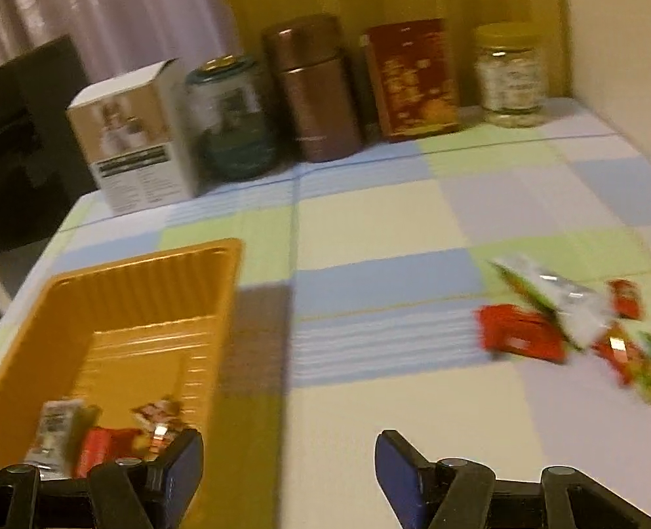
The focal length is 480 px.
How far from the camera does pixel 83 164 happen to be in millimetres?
920

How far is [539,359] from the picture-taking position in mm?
332

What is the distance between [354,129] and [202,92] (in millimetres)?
211

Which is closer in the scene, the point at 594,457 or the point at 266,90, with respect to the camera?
the point at 594,457

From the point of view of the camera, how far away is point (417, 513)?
0.088 metres

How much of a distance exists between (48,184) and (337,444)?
818 mm

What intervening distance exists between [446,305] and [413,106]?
0.347 m

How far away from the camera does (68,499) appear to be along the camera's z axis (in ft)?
0.241

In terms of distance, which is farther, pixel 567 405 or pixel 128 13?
pixel 128 13

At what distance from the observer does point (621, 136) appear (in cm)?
58.8

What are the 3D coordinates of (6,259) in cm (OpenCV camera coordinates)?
(-71.6, -2.9, 94.2)

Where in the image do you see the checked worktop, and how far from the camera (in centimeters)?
(389,413), 32.6 centimeters

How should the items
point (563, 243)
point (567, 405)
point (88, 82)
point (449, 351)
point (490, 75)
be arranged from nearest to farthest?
point (567, 405) → point (449, 351) → point (563, 243) → point (490, 75) → point (88, 82)

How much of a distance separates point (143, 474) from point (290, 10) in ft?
2.274

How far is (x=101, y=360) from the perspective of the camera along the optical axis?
0.429m

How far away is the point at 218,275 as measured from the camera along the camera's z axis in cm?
44.0

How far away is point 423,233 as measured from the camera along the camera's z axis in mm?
491

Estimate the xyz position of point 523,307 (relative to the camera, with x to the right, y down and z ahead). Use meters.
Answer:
(0.162, 0.032, 0.377)
